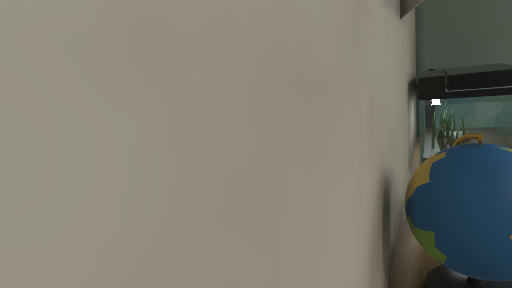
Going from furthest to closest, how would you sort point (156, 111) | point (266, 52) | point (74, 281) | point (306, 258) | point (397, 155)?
point (397, 155) → point (306, 258) → point (266, 52) → point (156, 111) → point (74, 281)

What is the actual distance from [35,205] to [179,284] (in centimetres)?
5.3

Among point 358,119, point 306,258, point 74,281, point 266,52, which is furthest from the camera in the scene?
point 358,119

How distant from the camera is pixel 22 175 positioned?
0.06 meters

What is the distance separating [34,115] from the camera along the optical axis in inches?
2.50

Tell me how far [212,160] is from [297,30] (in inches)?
4.40

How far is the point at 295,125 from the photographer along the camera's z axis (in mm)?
184

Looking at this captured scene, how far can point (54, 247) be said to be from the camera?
0.07m

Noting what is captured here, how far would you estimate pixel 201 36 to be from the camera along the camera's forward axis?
0.11 meters

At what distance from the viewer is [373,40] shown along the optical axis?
0.42m

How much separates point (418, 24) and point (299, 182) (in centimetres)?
153.7

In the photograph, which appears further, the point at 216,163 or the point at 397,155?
the point at 397,155

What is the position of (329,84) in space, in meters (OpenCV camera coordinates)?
(0.058, -0.047, 0.245)

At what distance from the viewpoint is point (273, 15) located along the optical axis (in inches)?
6.25

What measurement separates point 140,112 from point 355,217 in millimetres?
290

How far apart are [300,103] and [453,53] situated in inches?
59.74

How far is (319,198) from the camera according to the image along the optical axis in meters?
0.22

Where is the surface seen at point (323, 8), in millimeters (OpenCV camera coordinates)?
(51, -102, 231)

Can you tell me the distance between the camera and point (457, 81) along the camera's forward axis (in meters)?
0.93

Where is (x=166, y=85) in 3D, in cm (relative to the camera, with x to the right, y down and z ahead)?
(-2.8, -1.8, 9.5)

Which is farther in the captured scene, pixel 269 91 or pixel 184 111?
pixel 269 91

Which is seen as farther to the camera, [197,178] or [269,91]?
[269,91]

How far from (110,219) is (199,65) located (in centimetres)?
5.8
